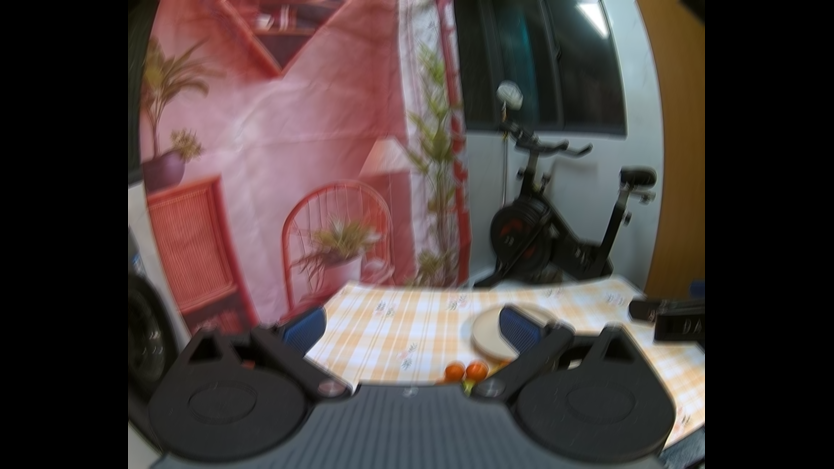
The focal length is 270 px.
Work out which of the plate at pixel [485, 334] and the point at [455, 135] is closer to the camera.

the plate at pixel [485, 334]

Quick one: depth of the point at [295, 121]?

63.6 centimeters

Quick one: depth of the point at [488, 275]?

175.9 centimeters

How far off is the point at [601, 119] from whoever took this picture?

123.7 centimeters

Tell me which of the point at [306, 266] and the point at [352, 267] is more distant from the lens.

the point at [352, 267]

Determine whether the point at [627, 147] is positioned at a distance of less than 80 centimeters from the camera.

no

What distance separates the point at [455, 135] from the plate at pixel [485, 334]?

91.1 centimeters

